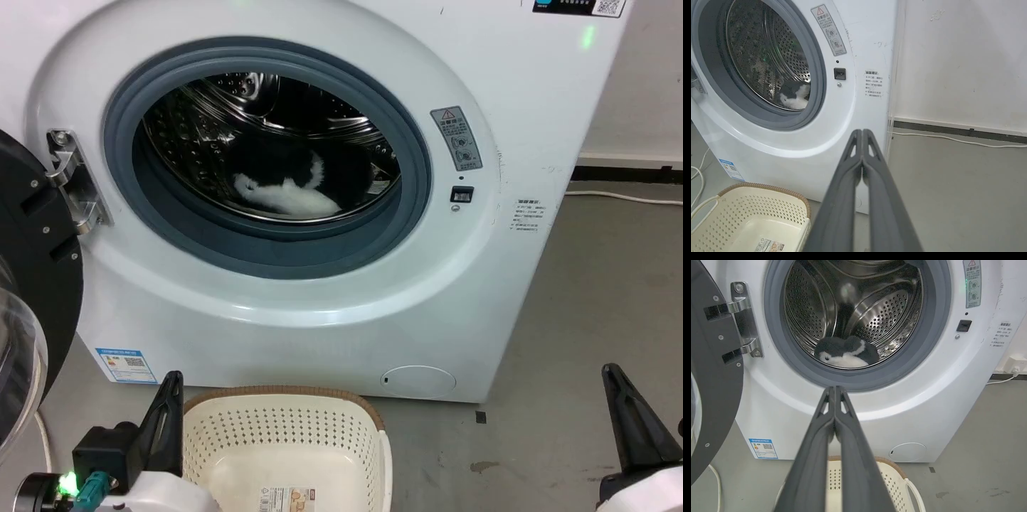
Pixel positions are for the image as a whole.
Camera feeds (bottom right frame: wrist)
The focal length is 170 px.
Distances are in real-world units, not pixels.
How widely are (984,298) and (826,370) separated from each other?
35.5cm

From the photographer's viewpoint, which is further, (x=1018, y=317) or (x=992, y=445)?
(x=992, y=445)

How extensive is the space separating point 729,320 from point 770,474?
499 millimetres

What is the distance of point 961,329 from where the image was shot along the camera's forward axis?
1.142ft

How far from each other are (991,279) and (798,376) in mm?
400

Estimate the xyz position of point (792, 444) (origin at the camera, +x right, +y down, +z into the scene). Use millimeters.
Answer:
(-203, 176, 499)

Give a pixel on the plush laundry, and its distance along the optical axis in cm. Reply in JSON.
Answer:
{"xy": [845, 354], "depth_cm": 45.7}

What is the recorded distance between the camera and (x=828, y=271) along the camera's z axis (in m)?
0.34

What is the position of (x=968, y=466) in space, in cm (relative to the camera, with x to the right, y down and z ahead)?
(38.0, 28.5, 64.4)

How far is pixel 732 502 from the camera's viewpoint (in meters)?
0.46

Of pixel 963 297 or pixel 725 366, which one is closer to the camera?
pixel 725 366

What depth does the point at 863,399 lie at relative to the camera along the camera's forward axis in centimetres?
43.9

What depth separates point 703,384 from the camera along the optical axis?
0.24 meters

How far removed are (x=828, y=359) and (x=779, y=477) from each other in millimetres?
417

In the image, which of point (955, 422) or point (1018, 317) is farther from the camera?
point (955, 422)

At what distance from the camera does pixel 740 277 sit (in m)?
0.26

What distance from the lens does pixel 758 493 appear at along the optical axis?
48.9 centimetres

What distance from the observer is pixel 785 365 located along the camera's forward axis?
14.28 inches
